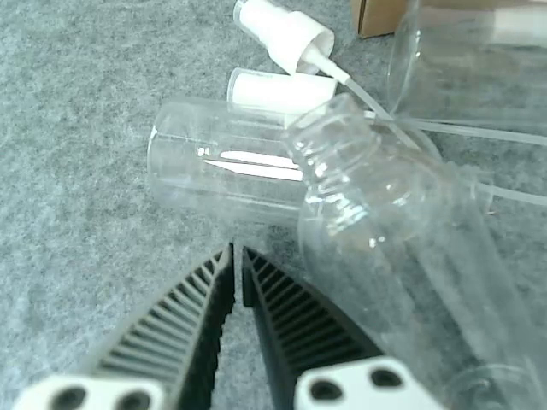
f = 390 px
What is the depth value of the point at (114, 154)? In cm, please. Reply in plain English. Along the camera's viewing axis, the point at (114, 154) is 17.2 centimeters out.
Estimate how far from the lens the point at (367, 239) is. In cm, please. Reply in plain English. Seen from the camera, the point at (367, 239) lies at a depth of 12.2 centimeters.
Could you work out the distance between the point at (142, 252) and the point at (136, 207)? In cm, please. Reply in plain English. The 3D distance between the point at (142, 252) and the point at (136, 207) comes to 2.0 centimeters.
